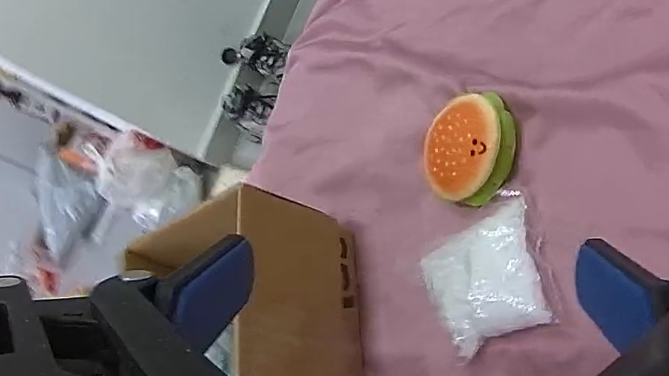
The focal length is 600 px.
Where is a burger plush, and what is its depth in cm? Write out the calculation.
Position in the image: (471, 156)
Edges: (459, 204), (482, 92)
Size in pixels = sqrt((482 - 459)**2 + (204 - 92)**2) = 114 px
Real size ~ 6.4 cm
Distance = focal length * real size / size in pixels = 600 * 6.4 / 114 = 33.7 cm
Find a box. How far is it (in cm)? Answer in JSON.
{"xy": [291, 294], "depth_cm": 32.4}
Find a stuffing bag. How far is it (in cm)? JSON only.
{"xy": [489, 281], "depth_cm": 28.6}
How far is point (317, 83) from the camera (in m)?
0.495
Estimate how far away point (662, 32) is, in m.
0.295
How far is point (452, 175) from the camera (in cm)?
32.8
